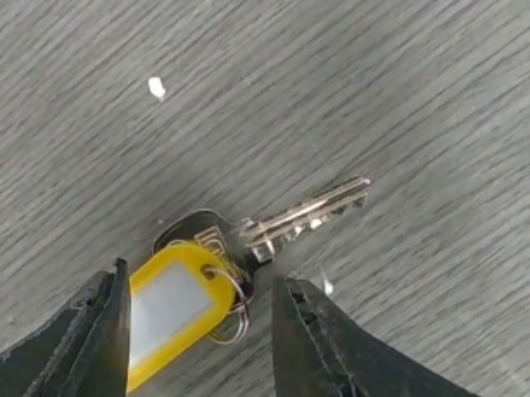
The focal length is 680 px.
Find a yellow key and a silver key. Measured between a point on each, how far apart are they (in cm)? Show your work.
Yellow key: at (185, 296), depth: about 15.4 cm
Silver key: at (265, 235), depth: about 15.9 cm
Offset in the image plane: about 2.3 cm
Depth offset = 15.9 - 15.4 = 0.5 cm
Straight-line distance = sqrt(offset in the image plane^2 + depth offset^2) = sqrt(2.3^2 + 0.5^2) = 2.4 cm
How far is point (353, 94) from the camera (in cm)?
15.3
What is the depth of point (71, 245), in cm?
16.8
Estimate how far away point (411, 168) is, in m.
0.152
